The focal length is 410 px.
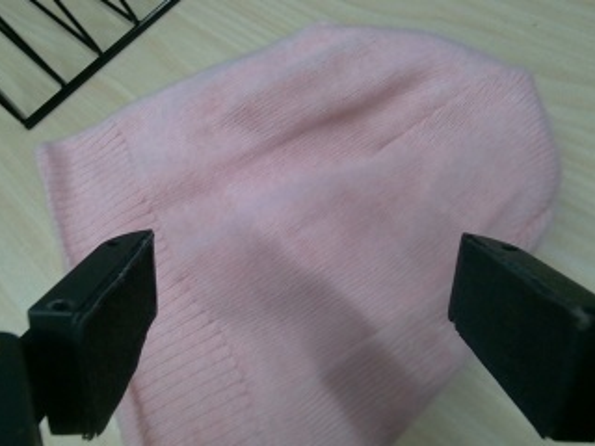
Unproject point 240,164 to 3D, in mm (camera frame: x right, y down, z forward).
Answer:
(-28, -28, 195)

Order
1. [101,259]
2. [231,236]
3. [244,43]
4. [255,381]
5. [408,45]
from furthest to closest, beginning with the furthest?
1. [244,43]
2. [408,45]
3. [231,236]
4. [255,381]
5. [101,259]

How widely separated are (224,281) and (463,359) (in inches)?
3.95

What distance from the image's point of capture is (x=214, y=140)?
196 millimetres

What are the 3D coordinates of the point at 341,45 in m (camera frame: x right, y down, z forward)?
(0.021, -0.087, 0.201)

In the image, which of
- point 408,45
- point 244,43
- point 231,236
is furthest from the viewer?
point 244,43

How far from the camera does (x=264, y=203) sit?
186 mm

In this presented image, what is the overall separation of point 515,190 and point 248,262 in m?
0.120

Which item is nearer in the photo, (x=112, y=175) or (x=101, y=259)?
(x=101, y=259)

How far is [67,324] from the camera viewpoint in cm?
5.9

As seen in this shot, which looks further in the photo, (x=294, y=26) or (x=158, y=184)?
(x=294, y=26)

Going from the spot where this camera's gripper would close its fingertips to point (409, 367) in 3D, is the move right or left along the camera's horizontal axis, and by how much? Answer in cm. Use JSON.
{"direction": "right", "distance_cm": 4.4}

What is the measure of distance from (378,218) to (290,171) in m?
0.046

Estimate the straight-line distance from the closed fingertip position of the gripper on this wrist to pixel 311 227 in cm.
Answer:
6.7

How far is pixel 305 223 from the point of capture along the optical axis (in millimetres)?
180

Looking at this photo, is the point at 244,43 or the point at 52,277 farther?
the point at 244,43

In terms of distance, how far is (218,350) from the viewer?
6.50 inches

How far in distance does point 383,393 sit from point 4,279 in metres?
0.191

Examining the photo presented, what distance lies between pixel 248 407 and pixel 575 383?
0.390 feet

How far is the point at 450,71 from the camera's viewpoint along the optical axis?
0.651 ft

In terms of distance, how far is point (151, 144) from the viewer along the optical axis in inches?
7.87

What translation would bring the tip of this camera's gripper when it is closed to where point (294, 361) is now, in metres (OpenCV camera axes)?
(-0.001, 0.049, 0.050)

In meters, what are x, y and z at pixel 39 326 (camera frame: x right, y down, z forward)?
(-0.040, 0.016, 0.060)

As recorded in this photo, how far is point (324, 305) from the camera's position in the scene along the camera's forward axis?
0.169 metres

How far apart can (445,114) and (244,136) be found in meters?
0.095

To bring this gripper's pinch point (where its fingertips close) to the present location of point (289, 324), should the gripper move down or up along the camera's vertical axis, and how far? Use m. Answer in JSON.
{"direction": "down", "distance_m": 0.036}

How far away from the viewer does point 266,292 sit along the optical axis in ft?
0.565
